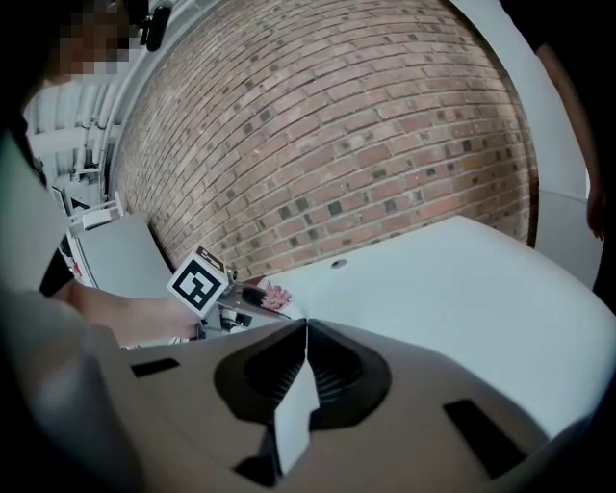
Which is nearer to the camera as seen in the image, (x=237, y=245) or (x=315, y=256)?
(x=315, y=256)

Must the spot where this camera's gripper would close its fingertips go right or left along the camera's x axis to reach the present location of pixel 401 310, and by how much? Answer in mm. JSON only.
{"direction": "right", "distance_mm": 171}

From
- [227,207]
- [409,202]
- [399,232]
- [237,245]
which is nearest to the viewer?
[409,202]

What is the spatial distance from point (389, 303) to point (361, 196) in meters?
0.341

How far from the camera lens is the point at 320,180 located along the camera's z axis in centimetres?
45.8

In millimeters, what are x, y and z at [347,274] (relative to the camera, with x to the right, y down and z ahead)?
(110, 79, 407)

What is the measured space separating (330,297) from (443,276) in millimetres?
258

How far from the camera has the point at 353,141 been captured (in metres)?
0.385

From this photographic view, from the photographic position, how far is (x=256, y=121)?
1.348 feet

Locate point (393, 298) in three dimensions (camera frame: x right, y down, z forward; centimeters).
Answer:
(16.5, 10.2, 25.6)

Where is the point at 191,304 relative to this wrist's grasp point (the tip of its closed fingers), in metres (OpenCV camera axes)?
(-0.149, 0.023, 0.046)

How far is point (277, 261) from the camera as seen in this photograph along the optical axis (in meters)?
0.626

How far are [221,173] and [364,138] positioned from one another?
0.558m

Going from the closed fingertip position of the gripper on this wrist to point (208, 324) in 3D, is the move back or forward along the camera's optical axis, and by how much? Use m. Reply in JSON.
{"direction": "forward", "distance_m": 0.060}

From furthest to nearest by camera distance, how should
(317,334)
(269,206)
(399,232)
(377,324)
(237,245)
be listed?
1. (237,245)
2. (269,206)
3. (399,232)
4. (377,324)
5. (317,334)

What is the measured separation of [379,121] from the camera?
34.2 centimetres

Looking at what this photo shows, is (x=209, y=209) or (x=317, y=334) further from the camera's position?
(x=209, y=209)

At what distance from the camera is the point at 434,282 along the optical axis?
23.2cm

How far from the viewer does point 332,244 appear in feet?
1.763

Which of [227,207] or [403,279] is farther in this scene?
[227,207]

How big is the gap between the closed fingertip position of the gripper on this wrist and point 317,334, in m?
0.020

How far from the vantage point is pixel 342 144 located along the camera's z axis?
15.66 inches

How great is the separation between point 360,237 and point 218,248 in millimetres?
685

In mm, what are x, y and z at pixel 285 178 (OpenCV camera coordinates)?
(-86, -242, 478)

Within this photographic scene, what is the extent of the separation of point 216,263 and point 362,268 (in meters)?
0.359

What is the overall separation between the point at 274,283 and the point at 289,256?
0.126 meters

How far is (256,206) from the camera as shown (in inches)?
21.40
